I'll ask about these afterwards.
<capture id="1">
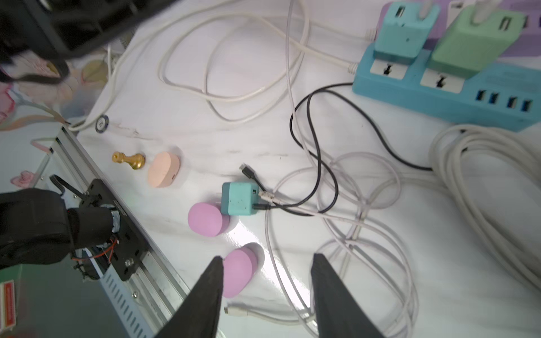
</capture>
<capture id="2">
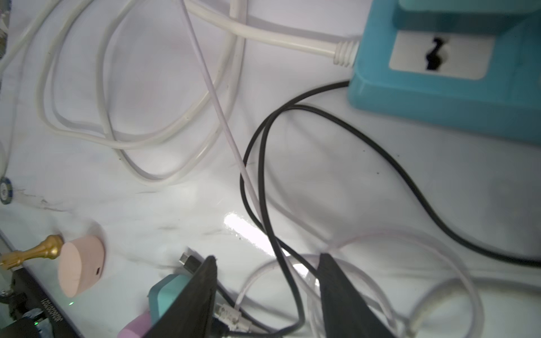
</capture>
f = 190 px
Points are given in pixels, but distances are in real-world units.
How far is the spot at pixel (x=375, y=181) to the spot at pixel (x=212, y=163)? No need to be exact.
Approximately 12 centimeters
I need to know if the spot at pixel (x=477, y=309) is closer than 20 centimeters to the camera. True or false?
True
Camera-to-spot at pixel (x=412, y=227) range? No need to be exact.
Approximately 11 centimeters
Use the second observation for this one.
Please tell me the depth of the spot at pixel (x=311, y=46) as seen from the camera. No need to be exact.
Approximately 12 centimeters
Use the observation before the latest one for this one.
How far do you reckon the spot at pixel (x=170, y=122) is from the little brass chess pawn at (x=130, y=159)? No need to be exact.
Approximately 9 centimeters
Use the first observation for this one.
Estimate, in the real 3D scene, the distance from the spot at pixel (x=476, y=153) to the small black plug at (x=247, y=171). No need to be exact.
Approximately 25 centimeters
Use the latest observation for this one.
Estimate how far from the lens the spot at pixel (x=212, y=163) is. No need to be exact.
Approximately 16 centimeters
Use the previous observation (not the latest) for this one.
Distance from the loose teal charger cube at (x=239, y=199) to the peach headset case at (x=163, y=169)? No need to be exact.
Approximately 15 centimeters
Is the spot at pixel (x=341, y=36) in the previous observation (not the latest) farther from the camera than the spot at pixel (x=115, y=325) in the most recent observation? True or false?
True
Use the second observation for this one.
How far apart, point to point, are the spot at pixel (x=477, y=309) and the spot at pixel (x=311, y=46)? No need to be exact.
Approximately 17 centimeters
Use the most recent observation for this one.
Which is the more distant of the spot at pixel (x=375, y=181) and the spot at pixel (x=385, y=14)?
The spot at pixel (x=375, y=181)
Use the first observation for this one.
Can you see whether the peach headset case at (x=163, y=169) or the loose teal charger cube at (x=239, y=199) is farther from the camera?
The peach headset case
